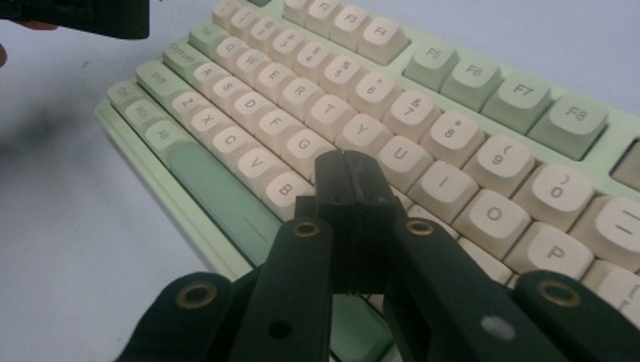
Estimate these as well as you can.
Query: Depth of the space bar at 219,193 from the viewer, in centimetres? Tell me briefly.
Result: From the lens, the space bar at 219,193 is about 13.2 cm away.
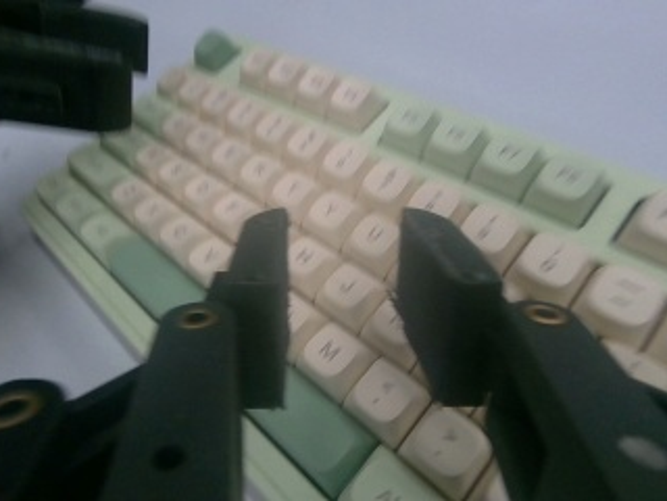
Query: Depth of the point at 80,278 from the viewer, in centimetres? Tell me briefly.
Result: From the lens, the point at 80,278 is about 17.2 cm away.
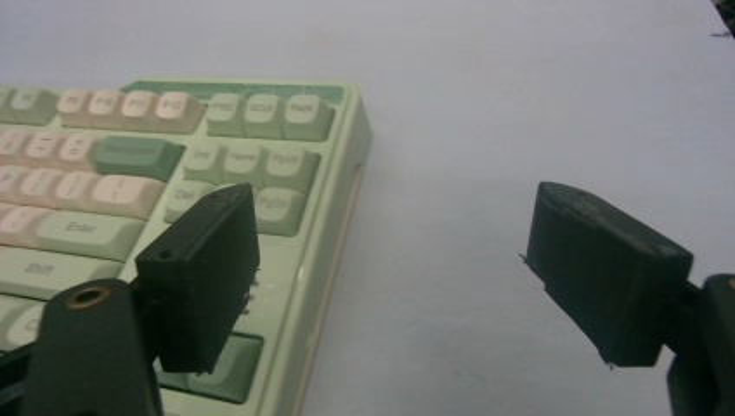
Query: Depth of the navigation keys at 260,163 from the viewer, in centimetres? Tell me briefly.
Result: From the lens, the navigation keys at 260,163 is about 15.1 cm away.
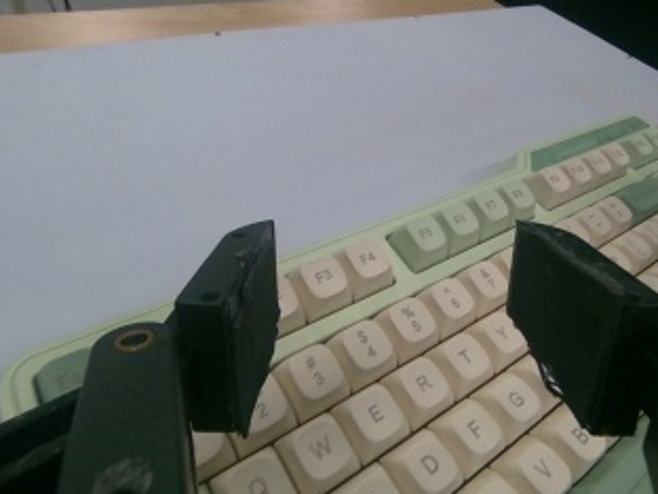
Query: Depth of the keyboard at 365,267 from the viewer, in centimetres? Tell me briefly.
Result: From the lens, the keyboard at 365,267 is about 15.9 cm away.
